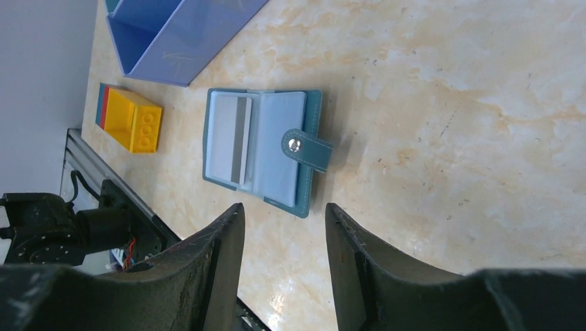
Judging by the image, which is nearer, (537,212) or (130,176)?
(537,212)

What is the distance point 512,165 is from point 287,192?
0.514 feet

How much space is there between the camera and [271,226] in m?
0.290

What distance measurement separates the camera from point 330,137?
0.811 feet

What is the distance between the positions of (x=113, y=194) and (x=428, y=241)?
46.9 centimetres

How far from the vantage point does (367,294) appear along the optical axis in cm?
7.0

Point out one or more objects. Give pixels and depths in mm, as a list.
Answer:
- yellow block (138, 121): 375 mm

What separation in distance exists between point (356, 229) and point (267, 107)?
0.187 m

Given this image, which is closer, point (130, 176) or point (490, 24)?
point (490, 24)

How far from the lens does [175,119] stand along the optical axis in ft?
1.252

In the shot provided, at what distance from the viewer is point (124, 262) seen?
1.454 feet

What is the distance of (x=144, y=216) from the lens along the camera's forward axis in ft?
1.403

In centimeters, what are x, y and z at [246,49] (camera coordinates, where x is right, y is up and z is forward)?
(-4.7, 12.0, 30.2)

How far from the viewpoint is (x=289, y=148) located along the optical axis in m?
0.215

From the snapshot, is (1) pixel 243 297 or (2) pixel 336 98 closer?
(2) pixel 336 98

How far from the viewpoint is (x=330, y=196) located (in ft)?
0.817

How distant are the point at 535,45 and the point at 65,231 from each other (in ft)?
1.564

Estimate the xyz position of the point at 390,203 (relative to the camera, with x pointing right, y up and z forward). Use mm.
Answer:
(71, -27, 219)
